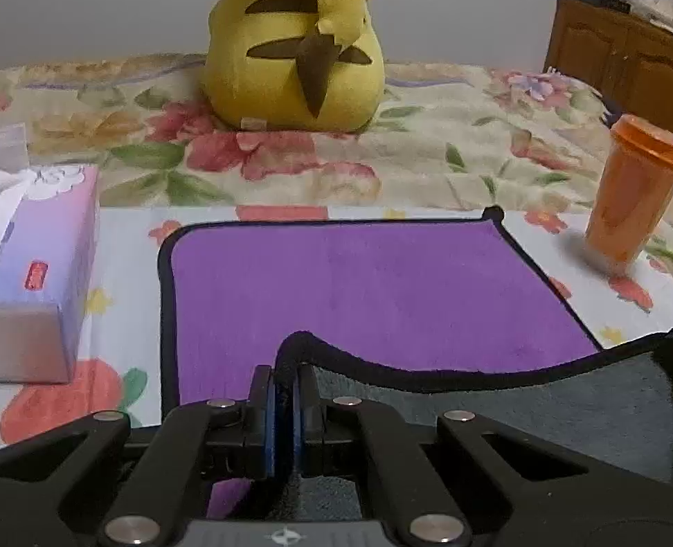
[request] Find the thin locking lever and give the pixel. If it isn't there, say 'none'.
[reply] none
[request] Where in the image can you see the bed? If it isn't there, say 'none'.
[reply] (457,140)
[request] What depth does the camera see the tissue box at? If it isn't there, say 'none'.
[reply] roughly 8.2 inches
